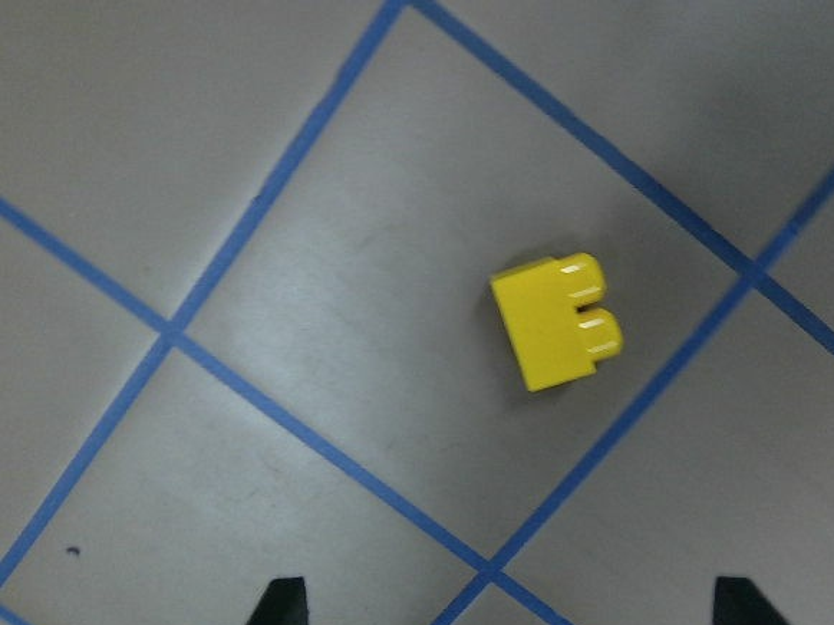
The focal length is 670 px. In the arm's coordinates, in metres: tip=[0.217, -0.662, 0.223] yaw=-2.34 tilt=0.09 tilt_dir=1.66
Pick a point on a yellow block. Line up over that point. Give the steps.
Yellow block: at (560, 338)
Going straight down, the gripper lands at: (511, 374)
Gap right in the picture ≈ 0.026 m
Gap up in the picture ≈ 0.026 m
Picture right, in the arm's axes = (cos(yaw), sin(yaw)) = (cos(-2.34), sin(-2.34)) = (-0.696, -0.718)
Picture up, in the arm's axes = (-sin(yaw), cos(yaw)) = (0.718, -0.696)
Move = gap right × picture right + gap up × picture up = 0.026 × (-0.696, -0.718) + 0.026 × (0.718, -0.696) = (0.001, -0.037) m
Goal = tip + move = (0.217, -0.662) + (0.001, -0.037) = (0.218, -0.699) m
Length of the move = √(0.001² + (-0.037)²) = 0.037 m
Lined up to begin with (within 0.02 m)? 0.037 ≥ 0.02, so no
